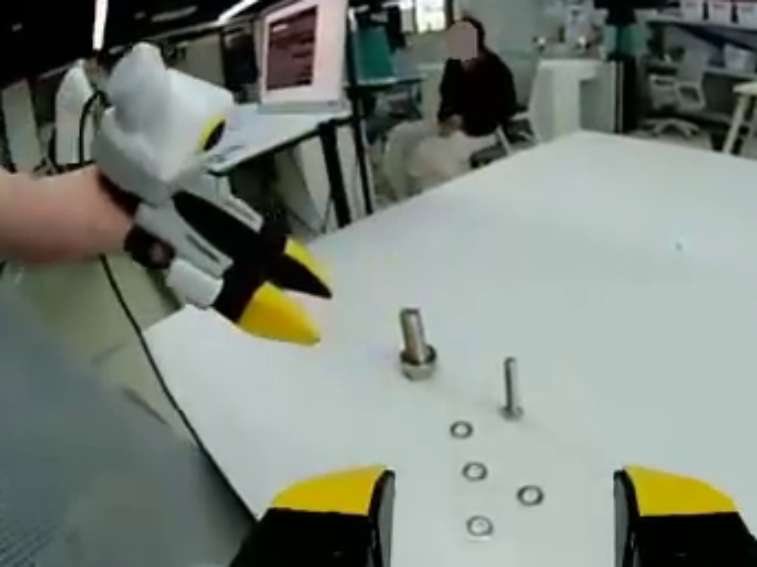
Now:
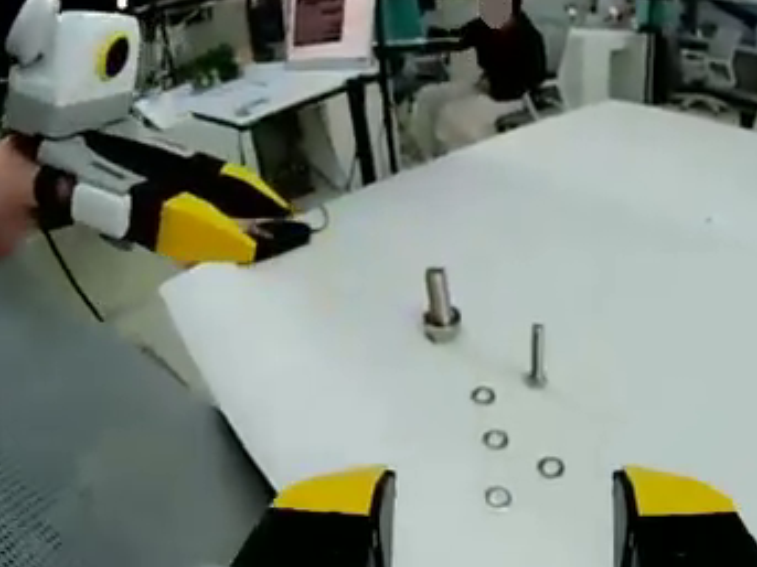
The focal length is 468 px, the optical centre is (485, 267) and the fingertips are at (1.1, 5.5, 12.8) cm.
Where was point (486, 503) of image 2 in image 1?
[468, 533]
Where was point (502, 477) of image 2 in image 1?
[482, 507]
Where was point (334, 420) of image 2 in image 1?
[316, 458]
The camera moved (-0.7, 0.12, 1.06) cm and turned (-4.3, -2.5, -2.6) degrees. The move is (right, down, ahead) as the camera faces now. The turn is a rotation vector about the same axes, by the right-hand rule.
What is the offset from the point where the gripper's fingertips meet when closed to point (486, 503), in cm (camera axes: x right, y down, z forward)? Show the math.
Match in image 1: (468, 533)
Lens distortion: too large to triangulate
Estimated depth: about 27.2 cm
Right of the camera: about 0.1 cm
Down from the camera: about 15.2 cm
From the fingertips = (right, down, depth) - fingertips = (0.1, 15.2, 27.2) - (1.1, 5.5, 12.8) = (-1.0, 9.7, 14.4) cm
If I closed now, would that point be between the fingertips? no
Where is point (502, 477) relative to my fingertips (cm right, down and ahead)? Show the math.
Match in image 1: (482, 507)
Lens distortion: too large to triangulate
Estimated depth: about 28.9 cm
Right of the camera: about 1.1 cm
Down from the camera: about 14.0 cm
From the fingertips = (right, down, depth) - fingertips = (1.1, 14.0, 28.9) - (1.1, 5.5, 12.8) = (0.0, 8.5, 16.1) cm
If I closed now, would that point be between the fingertips? no
